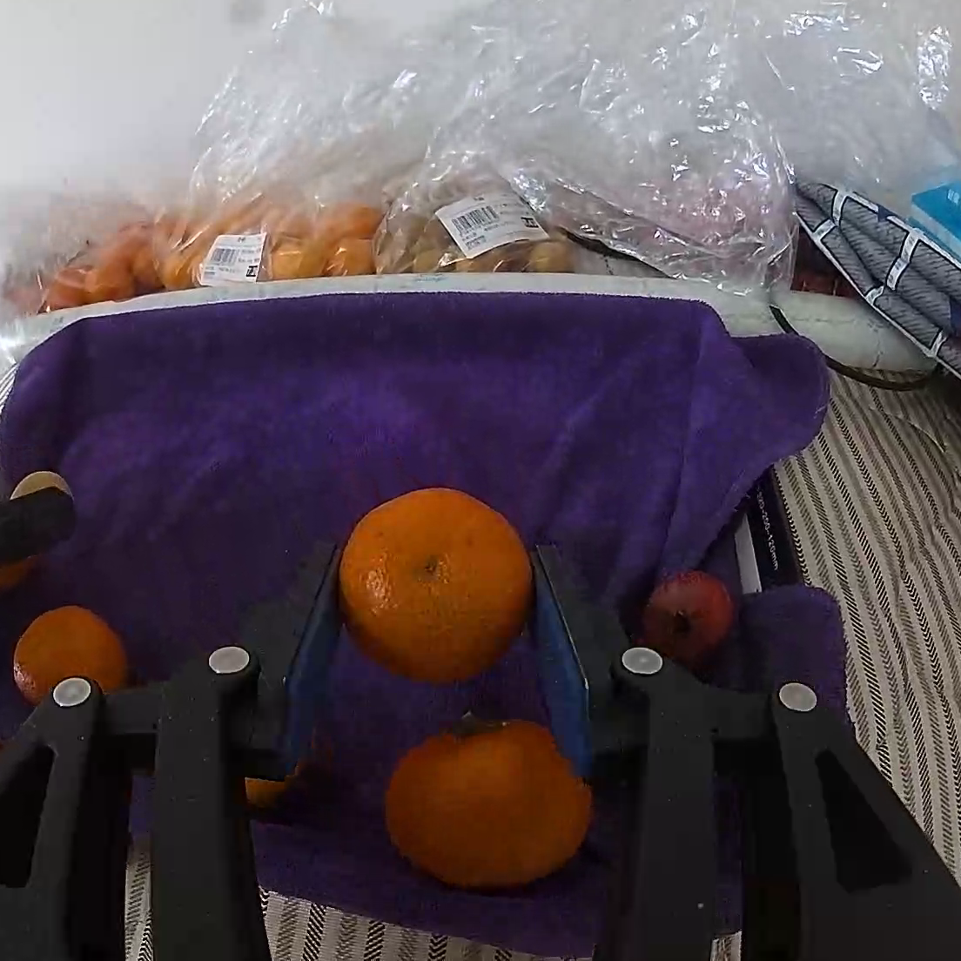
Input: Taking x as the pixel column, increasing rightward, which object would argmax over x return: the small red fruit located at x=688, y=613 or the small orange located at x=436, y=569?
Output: The small red fruit.
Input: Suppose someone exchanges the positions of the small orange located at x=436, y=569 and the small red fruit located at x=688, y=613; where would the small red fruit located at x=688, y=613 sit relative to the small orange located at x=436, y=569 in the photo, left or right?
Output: Left.
